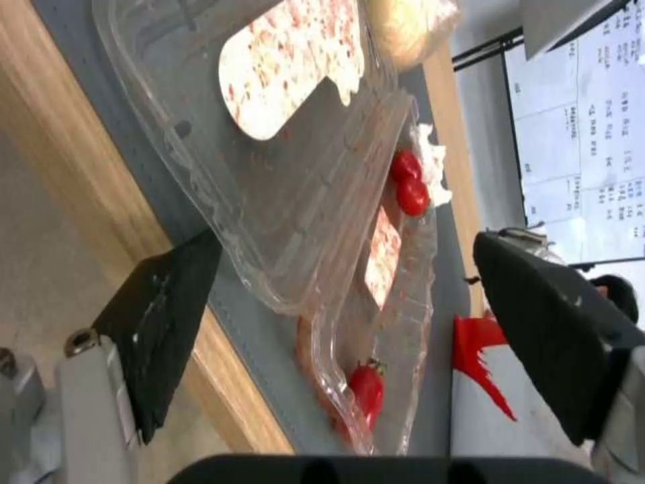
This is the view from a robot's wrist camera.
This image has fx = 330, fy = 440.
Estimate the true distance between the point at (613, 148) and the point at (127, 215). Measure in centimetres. Roughly 319.4 cm
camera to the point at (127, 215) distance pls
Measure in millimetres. Roughly 107 mm
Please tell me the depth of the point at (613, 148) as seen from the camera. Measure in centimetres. Roughly 236.6 cm
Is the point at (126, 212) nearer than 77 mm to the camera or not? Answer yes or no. No
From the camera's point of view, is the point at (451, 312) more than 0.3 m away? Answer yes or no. Yes
